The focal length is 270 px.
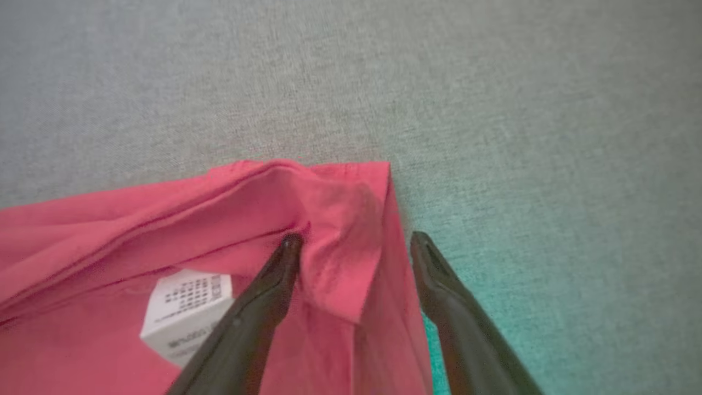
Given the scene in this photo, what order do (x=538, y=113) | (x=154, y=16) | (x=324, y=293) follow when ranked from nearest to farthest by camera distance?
(x=324, y=293) → (x=538, y=113) → (x=154, y=16)

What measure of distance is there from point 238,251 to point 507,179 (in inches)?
4.23

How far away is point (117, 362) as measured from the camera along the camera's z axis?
10.1 cm

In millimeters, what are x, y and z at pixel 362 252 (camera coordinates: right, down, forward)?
(4, 11, 93)

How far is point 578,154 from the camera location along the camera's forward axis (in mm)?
107

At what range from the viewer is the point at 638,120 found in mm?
109

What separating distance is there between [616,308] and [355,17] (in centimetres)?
17.1

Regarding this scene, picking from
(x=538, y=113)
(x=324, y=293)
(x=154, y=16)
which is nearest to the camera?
(x=324, y=293)

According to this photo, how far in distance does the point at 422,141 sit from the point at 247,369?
102mm

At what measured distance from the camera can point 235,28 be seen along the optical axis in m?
0.14

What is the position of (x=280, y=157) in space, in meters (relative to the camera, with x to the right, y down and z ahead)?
(-0.031, -0.027, 0.118)

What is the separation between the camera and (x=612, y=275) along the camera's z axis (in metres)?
0.10

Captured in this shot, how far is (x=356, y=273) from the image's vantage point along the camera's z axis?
93 mm

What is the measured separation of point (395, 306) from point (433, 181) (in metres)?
0.05

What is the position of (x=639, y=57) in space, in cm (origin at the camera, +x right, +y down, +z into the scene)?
(13.5, -7.6, 11.8)

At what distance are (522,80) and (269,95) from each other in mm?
116

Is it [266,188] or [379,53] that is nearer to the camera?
[266,188]

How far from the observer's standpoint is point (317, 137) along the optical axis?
119mm

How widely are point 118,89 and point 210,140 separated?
0.07 meters

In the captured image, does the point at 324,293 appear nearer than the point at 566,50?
Yes

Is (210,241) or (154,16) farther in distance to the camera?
(154,16)

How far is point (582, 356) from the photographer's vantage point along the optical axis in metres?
0.09

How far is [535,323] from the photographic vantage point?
96 millimetres
